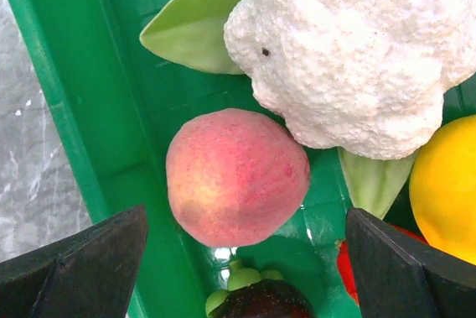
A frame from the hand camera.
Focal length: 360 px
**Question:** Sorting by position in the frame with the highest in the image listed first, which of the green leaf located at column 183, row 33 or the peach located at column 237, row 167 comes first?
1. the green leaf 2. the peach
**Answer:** 1

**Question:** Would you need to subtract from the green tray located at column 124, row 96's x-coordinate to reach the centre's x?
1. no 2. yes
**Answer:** 1

